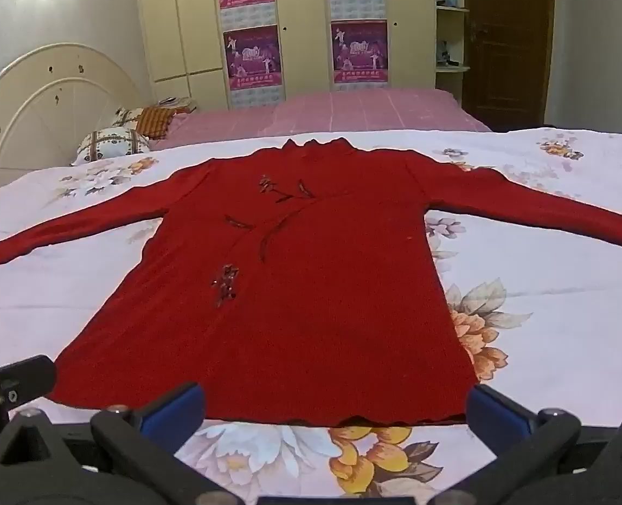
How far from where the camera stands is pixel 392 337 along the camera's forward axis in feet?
1.04

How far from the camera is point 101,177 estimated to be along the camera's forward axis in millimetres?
748

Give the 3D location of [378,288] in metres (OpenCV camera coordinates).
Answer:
(0.063, 0.033, 0.373)

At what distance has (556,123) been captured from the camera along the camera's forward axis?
10.166 ft

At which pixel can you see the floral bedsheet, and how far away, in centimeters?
(592,313), 31.4 centimeters

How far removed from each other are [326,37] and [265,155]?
89.85 inches

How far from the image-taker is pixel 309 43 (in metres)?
2.57

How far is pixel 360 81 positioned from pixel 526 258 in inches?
104.01

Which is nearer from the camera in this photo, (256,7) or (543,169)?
(543,169)

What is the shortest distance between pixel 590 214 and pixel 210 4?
2.79m

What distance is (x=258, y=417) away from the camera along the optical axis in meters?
0.26

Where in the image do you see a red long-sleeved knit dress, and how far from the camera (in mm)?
(294, 297), 376 mm

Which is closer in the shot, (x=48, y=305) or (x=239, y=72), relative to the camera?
(x=48, y=305)

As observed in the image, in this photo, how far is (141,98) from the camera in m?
2.49

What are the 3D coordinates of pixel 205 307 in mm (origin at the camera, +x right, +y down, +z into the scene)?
(-102, 51, 376)

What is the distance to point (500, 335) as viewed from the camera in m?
0.31

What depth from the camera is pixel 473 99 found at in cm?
311.6

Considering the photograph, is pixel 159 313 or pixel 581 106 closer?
pixel 159 313

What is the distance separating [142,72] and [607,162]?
111.79 inches
